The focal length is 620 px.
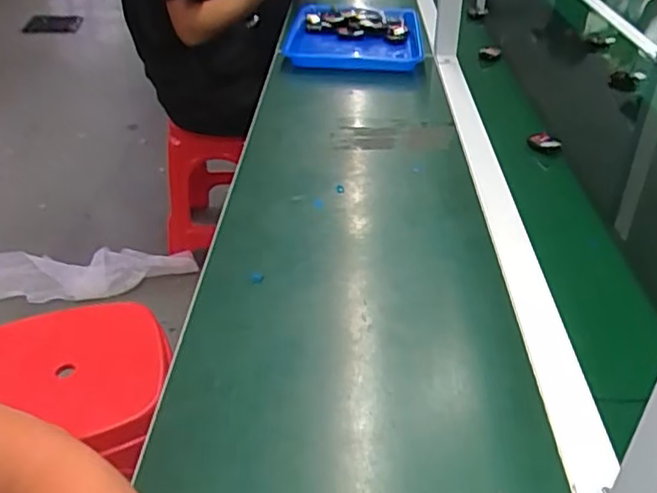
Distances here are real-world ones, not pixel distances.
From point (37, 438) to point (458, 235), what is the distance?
16.97 inches

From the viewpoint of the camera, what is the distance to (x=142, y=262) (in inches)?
66.00

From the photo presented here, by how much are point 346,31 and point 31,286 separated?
3.496ft

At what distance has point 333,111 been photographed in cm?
90.4

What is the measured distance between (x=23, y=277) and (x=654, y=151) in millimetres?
1561

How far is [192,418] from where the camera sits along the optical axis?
47.2 cm

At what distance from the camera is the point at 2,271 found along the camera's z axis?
67.03 inches

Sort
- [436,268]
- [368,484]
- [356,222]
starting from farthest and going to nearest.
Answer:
[356,222] → [436,268] → [368,484]

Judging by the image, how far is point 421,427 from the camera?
1.490ft

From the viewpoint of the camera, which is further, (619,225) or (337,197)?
(619,225)

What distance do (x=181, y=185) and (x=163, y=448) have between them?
48.50 inches

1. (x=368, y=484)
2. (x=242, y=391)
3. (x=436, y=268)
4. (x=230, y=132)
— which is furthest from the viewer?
(x=230, y=132)

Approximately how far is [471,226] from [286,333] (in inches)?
9.60

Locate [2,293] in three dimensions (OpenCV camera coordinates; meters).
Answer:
(-0.805, 0.117, 1.635)

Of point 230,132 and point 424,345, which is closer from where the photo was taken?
point 424,345

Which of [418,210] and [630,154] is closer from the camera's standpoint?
[418,210]

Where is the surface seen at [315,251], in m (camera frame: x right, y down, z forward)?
(-0.012, 0.005, 0.646)

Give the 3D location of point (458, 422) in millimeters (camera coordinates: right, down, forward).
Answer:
(98, 133, 456)

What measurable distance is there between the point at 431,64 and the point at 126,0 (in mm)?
799

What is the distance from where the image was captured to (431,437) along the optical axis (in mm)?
446

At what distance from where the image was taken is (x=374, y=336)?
53.6 centimetres

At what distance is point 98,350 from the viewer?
0.93 meters

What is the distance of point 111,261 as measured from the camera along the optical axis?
66.87 inches
